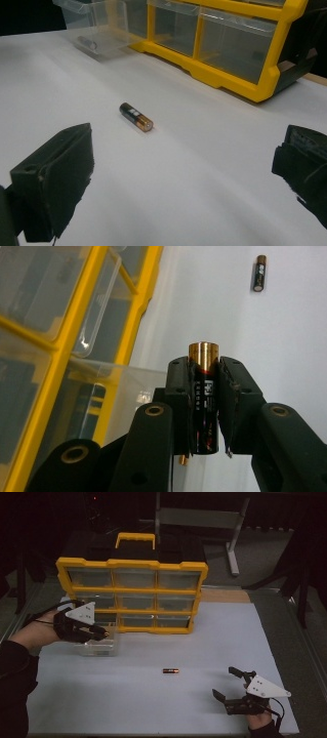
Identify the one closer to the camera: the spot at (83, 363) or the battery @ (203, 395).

The battery @ (203, 395).

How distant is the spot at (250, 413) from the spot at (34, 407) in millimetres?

167 mm.

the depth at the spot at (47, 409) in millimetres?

182 mm.

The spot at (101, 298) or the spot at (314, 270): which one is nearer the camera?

The spot at (101, 298).

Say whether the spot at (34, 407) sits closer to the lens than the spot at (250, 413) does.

No.

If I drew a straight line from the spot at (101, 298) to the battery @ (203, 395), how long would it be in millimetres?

170 mm.

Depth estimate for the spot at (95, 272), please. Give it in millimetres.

214 mm.

